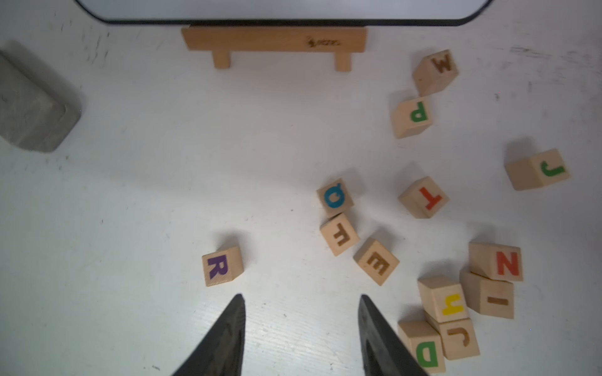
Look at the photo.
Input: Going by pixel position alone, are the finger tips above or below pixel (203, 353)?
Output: above
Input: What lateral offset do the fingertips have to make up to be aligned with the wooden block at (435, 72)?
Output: right by 14.1 cm
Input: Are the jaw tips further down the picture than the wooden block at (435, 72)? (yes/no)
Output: yes
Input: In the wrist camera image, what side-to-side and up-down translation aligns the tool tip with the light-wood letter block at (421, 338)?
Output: right by 10.7 cm, then down by 11.3 cm
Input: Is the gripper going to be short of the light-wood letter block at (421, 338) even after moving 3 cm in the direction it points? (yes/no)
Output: yes
